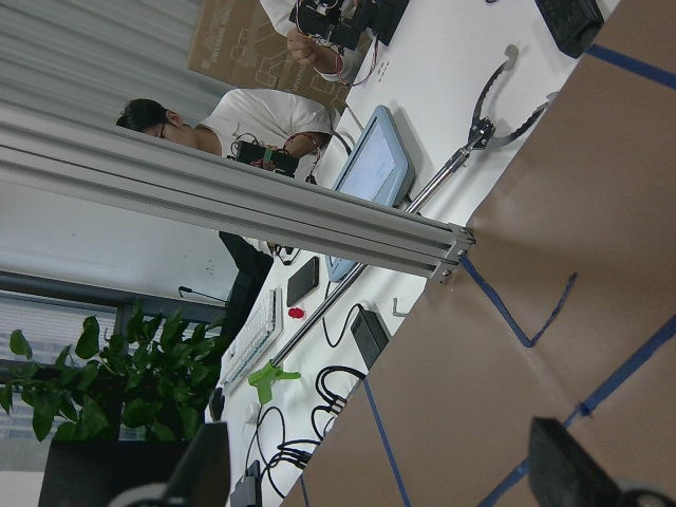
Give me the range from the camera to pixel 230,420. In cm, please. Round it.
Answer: The depth of pixel 230,420 is 142 cm.
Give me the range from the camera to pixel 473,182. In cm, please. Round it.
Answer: The depth of pixel 473,182 is 68 cm.
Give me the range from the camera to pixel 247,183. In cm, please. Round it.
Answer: The depth of pixel 247,183 is 43 cm.
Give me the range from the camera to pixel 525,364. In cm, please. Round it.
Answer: The depth of pixel 525,364 is 45 cm.
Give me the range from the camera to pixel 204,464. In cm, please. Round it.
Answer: The depth of pixel 204,464 is 12 cm.
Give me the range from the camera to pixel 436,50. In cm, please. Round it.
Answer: The depth of pixel 436,50 is 84 cm.
